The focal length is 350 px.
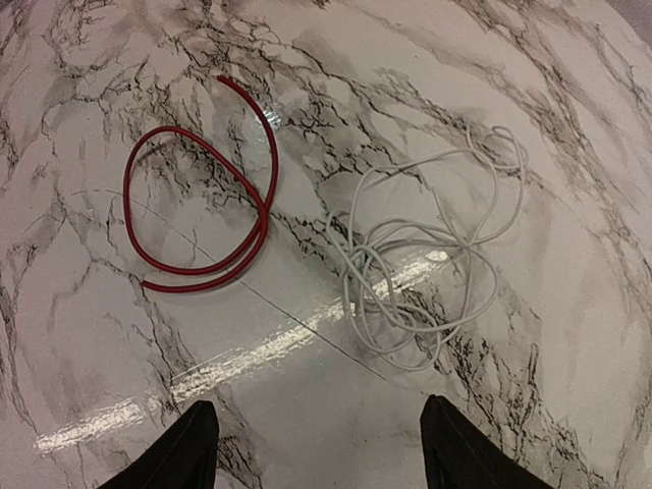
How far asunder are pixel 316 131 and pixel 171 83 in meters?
0.107

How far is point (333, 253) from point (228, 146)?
0.084 metres

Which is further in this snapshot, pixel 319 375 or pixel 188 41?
pixel 188 41

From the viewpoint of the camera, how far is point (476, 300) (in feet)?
0.520

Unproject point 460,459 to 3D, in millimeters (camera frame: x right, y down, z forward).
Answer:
(33, 50, 66)

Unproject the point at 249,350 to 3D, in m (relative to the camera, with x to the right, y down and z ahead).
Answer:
(-0.032, 0.051, 0.157)

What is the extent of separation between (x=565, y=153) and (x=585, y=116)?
0.045 m

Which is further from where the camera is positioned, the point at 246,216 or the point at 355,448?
the point at 246,216

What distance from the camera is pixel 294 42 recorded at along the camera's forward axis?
20.7 centimetres

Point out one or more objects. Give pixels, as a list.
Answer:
- red cable (273,163)

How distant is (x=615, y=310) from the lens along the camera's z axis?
0.151m

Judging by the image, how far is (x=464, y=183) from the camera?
0.572ft

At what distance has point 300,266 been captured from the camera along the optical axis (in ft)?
0.548

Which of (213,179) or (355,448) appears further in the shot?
(213,179)

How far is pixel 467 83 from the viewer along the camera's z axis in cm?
19.3

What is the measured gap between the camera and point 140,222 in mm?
177

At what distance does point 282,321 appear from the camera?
0.526ft

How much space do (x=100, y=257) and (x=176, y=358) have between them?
0.074 metres
